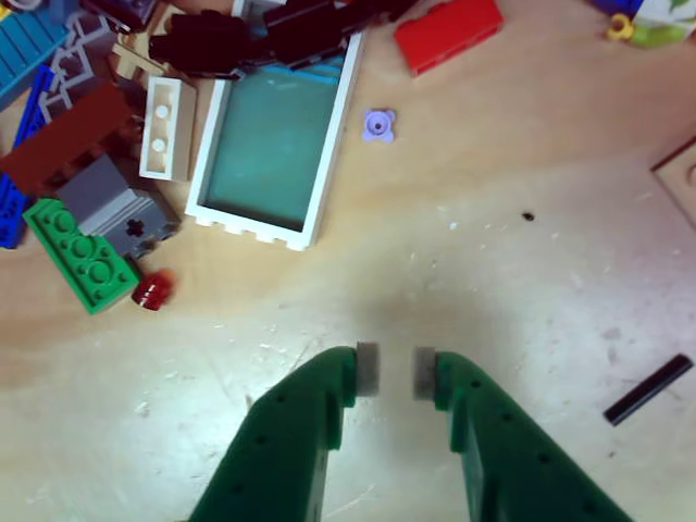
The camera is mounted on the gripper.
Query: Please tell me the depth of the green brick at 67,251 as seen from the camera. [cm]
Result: 16.7 centimetres.
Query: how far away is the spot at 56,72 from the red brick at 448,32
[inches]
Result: 6.7 inches.
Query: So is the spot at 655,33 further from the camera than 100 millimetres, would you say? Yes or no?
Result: Yes.
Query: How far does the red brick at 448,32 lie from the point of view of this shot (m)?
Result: 0.150 metres.
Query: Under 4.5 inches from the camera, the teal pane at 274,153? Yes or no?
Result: No.
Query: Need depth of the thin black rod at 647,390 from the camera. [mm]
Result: 151 millimetres.
